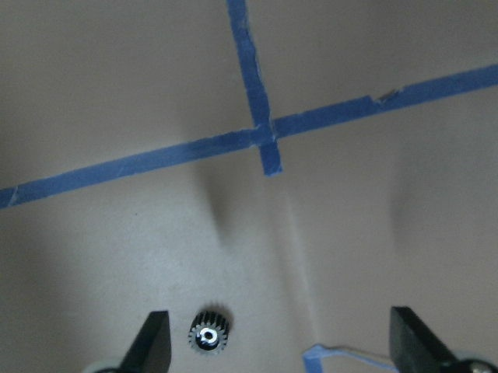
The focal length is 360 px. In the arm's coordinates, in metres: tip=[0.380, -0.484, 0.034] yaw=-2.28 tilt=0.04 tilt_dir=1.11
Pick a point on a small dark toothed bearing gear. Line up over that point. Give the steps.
Small dark toothed bearing gear: at (208, 334)
Where the gripper would land: (274, 281)
Gap right in the image ≈ -0.038 m
Gap up in the image ≈ -0.030 m
Image right, in the arm's axes = (cos(yaw), sin(yaw)) = (cos(-2.28), sin(-2.28)) = (-0.651, -0.759)
Image up, in the arm's axes = (-sin(yaw), cos(yaw)) = (0.759, -0.651)
Move = gap right × image right + gap up × image up = -0.038 × (-0.651, -0.759) + (-0.030) × (0.759, -0.651) = (0.002, 0.048) m
Target = tip + move = (0.380, -0.484) + (0.002, 0.048) = (0.382, -0.436) m
Length of the move = √(0.002² + 0.048²) = 0.048 m
Already lined up (within 0.02 m)? 0.048 ≥ 0.02, so no
